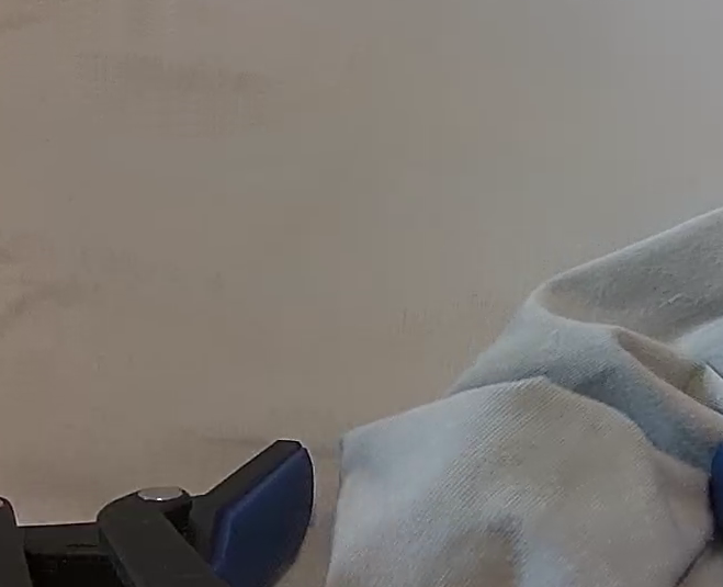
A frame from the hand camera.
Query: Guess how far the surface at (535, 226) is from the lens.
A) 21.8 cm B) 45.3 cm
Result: A
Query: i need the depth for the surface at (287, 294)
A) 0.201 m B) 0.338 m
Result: A
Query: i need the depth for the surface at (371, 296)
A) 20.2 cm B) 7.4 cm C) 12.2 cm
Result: A
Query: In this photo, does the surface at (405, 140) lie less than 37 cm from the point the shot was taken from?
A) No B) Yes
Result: B
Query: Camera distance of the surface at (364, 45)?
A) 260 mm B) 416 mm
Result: A
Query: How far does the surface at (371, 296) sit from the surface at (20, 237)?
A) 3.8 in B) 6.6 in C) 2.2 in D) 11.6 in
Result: A
